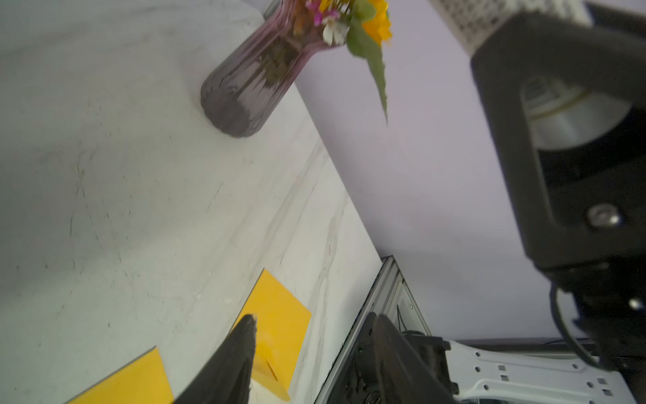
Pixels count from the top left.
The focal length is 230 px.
(1) Estimate, in the real 3D scene, the distance from pixel column 100, row 132 to pixel column 349, row 114.
Solution: 516 mm
(2) If I'm looking through this camera, how far away is pixel column 183, row 330?
Solution: 238 mm
(3) Let me know whether pixel column 186, row 249 is farther from the camera than 630 mm. Return a boolean.
Solution: False
(4) In three-dimensional space, how far apart are pixel column 345, row 355 and pixel column 183, row 330?
Solution: 272 mm
(5) Say how much deeper pixel column 349, row 114 sits than pixel column 100, row 132.
Solution: 374 mm
(6) Depth order question: does pixel column 345, row 355 come after pixel column 110, row 93 going away from the camera? Return a boolean.
Solution: True
(7) In the actual world, pixel column 234, row 248 is how far from pixel column 186, row 249?
Solution: 61 mm
